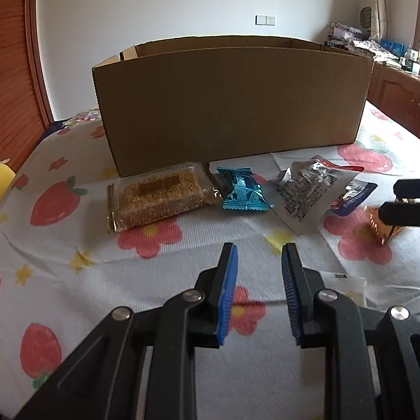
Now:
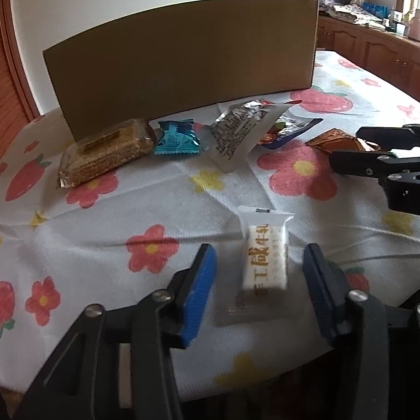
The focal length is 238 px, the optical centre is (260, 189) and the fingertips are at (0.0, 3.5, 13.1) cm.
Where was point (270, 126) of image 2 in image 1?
[340, 193]
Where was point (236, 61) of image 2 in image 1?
[295, 114]
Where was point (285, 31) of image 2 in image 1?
[343, 89]
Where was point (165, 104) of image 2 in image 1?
[220, 148]
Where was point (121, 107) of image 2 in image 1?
[172, 145]
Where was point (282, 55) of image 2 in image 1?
[336, 112]
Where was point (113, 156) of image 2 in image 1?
[175, 203]
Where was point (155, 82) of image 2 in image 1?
[215, 125]
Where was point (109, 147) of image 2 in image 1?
[169, 193]
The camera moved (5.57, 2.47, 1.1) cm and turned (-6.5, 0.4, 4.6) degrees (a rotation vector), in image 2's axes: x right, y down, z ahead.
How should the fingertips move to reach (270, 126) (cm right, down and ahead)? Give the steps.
Same point in image 1: (340, 193)
Lens distortion: small
Corrected for the turn = (340, 193) rotated by (6.5, -0.4, -4.6) degrees = (338, 160)
Shift in x = 338 − 270 = 68 px
Pixels from centre = 338 − 260 = 78 px
Depth = (focal length × move right − pixels from centre × move ahead) ÷ shift = (238 × 5.57 − 78 × 1.1) ÷ 68 = (1325.66 − 85.8) ÷ 68 = 1239.86 ÷ 68 = 18.2 cm
Right of the camera = (x − centre x) × depth ÷ focal length = (270 − 260) × 18.2 ÷ 238 = 0.8 cm
Down from the camera = (y − centre y) × depth ÷ focal length = (126 − 189) × 18.2 ÷ 238 = -4.8 cm
From the fingertips = (right, down, depth) − fingertips = (0.8, -4.8, 18.2) − (0.0, 3.5, 13.1) = (0.8, -8.3, 5.1) cm
Between the fingers? no
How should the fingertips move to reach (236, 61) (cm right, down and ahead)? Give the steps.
Same point in image 1: (295, 114)
Lens distortion: too large to triangulate
Estimated depth ≈ 22.9 cm
Right of the camera ≈ -2.6 cm
Down from the camera ≈ -13.7 cm
From the fingertips = (right, down, depth) − fingertips = (-2.6, -13.7, 22.9) − (0.0, 3.5, 13.1) = (-2.6, -17.2, 9.8) cm
Between the fingers? no
